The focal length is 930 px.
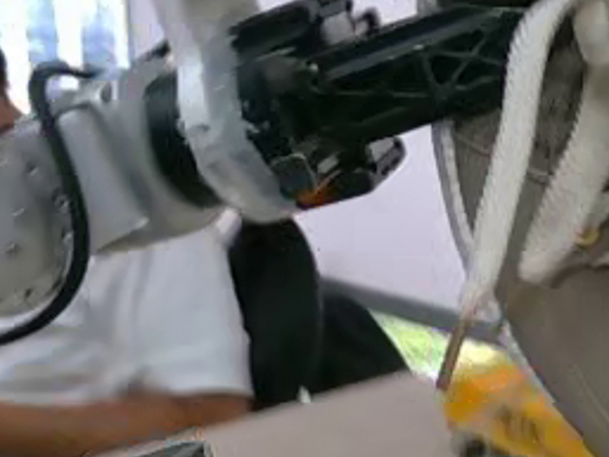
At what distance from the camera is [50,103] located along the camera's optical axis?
0.313 m

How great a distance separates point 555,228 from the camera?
20.2 centimetres

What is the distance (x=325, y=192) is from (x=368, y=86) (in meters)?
0.044

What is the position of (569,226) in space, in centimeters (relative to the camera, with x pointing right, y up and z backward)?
(5.8, 0.1, -20.0)

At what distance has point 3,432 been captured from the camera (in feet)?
2.913

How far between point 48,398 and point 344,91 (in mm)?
726

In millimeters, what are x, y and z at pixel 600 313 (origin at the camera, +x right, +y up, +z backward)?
(66, -19, -202)

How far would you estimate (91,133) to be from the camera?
30.9cm

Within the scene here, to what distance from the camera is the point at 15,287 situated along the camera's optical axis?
1.001ft

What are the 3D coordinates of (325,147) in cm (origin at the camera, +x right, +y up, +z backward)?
(0.6, 2.3, -27.6)

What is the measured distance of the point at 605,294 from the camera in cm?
20.3

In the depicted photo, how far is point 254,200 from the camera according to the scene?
292 millimetres

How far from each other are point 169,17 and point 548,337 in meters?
0.151

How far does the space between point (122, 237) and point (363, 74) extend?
0.346ft

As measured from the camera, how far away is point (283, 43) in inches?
11.11

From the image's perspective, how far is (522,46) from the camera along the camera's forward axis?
206 millimetres
